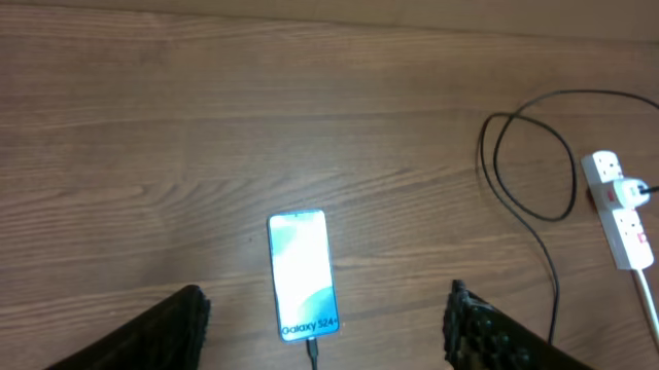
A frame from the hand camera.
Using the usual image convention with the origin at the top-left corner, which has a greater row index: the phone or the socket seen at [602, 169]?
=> the phone
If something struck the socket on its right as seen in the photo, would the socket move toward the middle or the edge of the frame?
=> the middle
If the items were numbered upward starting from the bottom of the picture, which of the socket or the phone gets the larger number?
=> the socket
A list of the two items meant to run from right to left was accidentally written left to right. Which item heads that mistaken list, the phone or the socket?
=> the phone
